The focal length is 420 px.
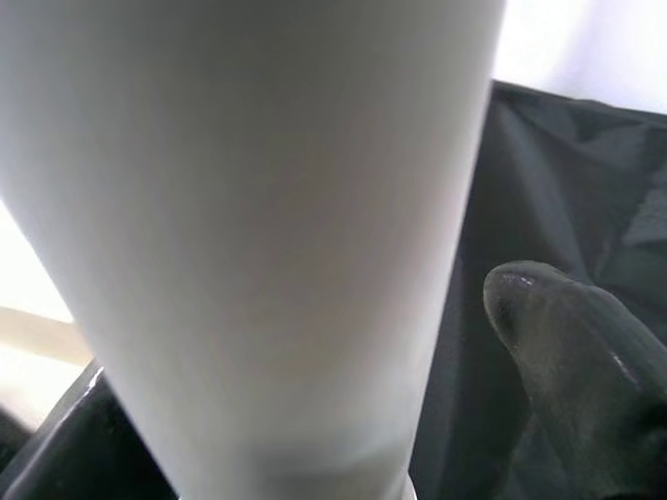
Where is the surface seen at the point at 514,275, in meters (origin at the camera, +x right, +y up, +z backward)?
(0.038, -0.006, -0.088)

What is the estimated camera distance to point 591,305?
6.8cm

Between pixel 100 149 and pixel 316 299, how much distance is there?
0.03m

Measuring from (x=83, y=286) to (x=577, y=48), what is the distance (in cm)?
46.6

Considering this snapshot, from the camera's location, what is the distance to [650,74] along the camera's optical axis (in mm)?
357

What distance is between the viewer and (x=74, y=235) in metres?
0.04

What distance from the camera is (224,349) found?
0.171 ft

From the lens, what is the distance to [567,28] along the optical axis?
38.7 centimetres

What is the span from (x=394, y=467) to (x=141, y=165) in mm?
61

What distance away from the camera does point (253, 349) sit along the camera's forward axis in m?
0.05

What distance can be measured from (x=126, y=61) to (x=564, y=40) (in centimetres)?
46.3

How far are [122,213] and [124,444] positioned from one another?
0.124 feet

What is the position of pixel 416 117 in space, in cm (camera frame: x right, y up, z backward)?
(0.9, 1.4, -4.6)

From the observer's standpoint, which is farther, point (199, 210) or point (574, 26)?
point (574, 26)

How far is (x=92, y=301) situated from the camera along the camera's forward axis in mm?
50

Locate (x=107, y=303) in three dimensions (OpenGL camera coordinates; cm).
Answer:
(-2.6, -0.7, -4.9)

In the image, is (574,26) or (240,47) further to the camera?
(574,26)

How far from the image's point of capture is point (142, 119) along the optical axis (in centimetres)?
3.9

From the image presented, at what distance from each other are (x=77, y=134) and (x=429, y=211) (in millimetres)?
40

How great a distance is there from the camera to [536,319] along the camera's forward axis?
7.7cm

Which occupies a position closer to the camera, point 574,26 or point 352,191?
point 352,191
